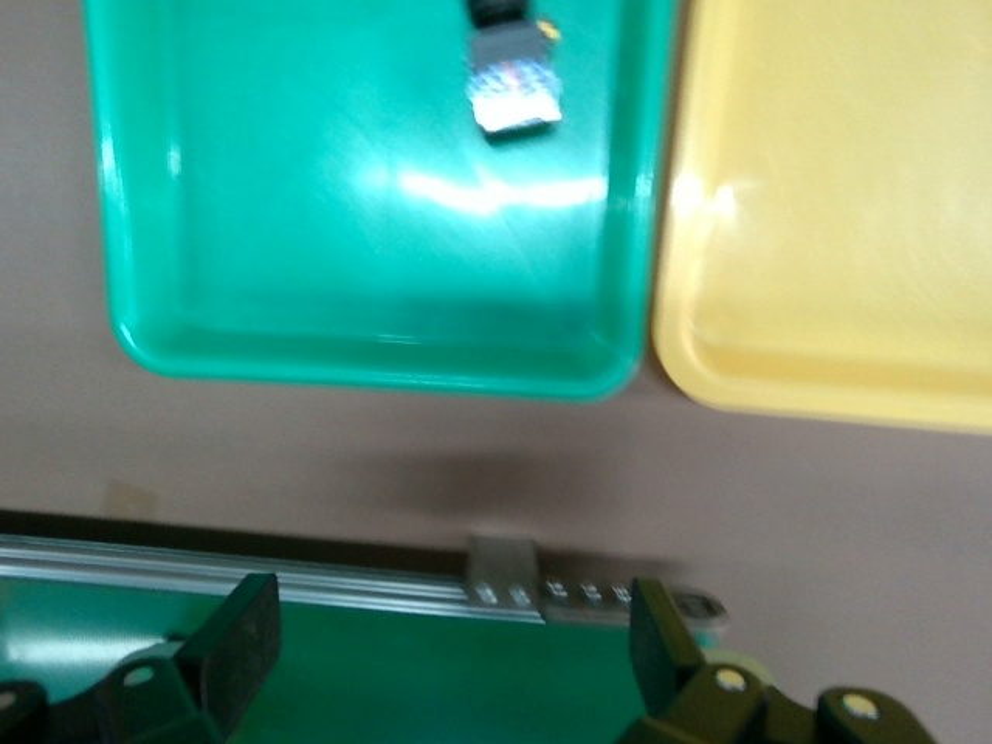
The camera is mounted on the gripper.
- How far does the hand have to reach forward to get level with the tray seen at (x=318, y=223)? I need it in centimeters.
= 14.5
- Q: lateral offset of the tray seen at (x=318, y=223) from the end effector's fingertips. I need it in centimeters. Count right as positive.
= -7.7
